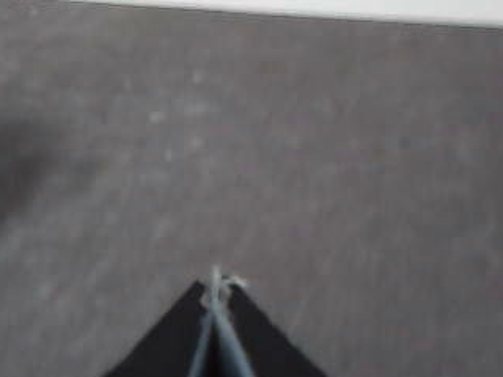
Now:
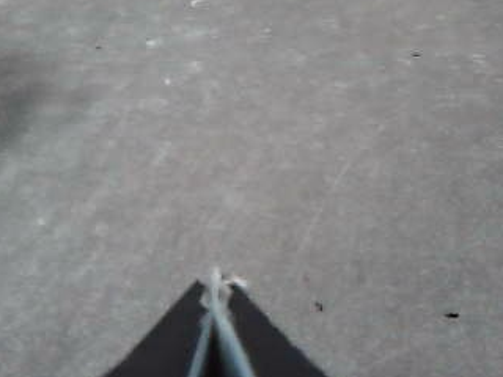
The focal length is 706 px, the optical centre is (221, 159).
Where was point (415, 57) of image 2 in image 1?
[404, 144]
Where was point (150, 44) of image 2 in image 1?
[153, 118]
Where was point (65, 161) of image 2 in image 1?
[69, 231]
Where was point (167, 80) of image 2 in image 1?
[168, 155]
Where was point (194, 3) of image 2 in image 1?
[196, 79]
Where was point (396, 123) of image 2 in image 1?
[384, 209]
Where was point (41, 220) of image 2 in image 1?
[44, 290]
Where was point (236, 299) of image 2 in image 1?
on the gripper
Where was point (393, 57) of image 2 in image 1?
[383, 143]
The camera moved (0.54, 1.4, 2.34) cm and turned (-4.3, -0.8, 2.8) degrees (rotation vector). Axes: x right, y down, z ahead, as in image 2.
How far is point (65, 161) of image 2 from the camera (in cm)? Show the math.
In image 1: (69, 231)
Lens distortion: small
With the camera's turn undone = (69, 231) rotated by (4.3, 0.8, -2.8) degrees = (82, 185)
Disparity in y = 185 - 161 = 24 px
Pixels from centre = 185 - 159 = 26 px
Depth = (focal length * move down - pixels from centre * move ahead) / disparity = (706 * 1.4 - 26 * 2.34) / 24 = (988.4 - 60.84) / 24 = 927.56 / 24 = 38.6 cm
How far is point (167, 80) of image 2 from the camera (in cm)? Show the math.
In image 1: (168, 155)
Lens distortion: small
With the camera's turn undone = (168, 155) rotated by (4.3, 0.8, -2.8) degrees = (176, 104)
Disparity in y = 104 - 80 = 24 px
Pixels from centre = 104 - 159 = -55 px
Depth = (focal length * move down - pixels from centre * move ahead) / disparity = (706 * 1.4 - (-55) * 2.34) / 24 = (988.4 - (-128.7)) / 24 = 1117.1 / 24 = 46.5 cm
